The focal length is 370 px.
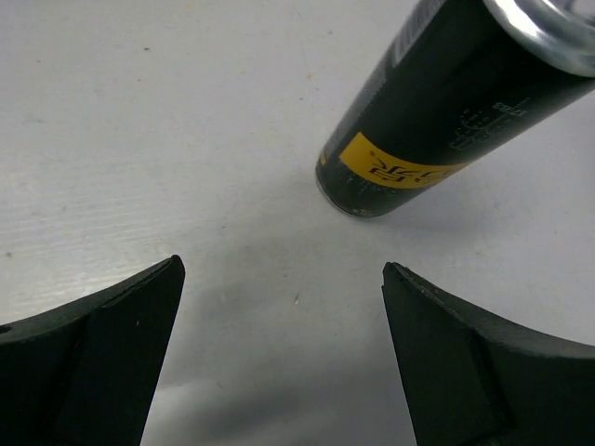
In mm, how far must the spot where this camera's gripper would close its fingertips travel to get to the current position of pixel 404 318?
53

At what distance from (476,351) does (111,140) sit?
0.21 meters

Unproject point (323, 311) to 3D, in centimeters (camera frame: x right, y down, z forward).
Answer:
(1.5, 4.7, 19.9)

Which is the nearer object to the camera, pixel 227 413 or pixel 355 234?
pixel 227 413

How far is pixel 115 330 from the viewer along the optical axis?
95 mm

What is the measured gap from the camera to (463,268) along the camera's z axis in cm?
22.1

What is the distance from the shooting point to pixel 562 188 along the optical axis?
25.0 centimetres

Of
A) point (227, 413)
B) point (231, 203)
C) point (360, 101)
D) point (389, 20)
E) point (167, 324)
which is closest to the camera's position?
point (167, 324)

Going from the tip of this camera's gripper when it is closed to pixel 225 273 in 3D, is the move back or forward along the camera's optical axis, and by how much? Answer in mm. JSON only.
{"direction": "forward", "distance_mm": 46}

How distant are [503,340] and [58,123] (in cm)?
23.4

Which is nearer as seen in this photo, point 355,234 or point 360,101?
point 360,101

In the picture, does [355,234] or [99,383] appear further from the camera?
[355,234]

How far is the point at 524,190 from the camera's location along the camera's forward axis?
24.5 centimetres

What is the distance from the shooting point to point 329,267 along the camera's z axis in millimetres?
207

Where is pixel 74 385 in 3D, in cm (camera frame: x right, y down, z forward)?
(-4.8, 3.5, 7.8)

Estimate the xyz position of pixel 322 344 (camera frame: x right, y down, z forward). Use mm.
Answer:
(14, 64, 194)

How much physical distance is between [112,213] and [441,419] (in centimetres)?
17.9

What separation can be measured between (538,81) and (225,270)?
15.7 cm

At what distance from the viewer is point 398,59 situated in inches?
4.85

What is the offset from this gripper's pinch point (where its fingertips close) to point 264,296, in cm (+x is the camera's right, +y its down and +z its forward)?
(-1.1, 2.1, 4.6)

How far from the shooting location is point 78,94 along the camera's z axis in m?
0.21

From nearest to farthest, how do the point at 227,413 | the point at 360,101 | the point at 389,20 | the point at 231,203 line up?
the point at 360,101 < the point at 227,413 < the point at 231,203 < the point at 389,20

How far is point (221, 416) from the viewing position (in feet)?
0.58

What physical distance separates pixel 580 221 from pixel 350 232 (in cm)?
16.5

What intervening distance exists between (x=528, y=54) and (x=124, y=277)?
18.8 centimetres

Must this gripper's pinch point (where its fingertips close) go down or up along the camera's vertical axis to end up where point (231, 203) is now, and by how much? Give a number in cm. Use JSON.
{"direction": "up", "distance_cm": 3.0}

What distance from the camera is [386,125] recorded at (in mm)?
140
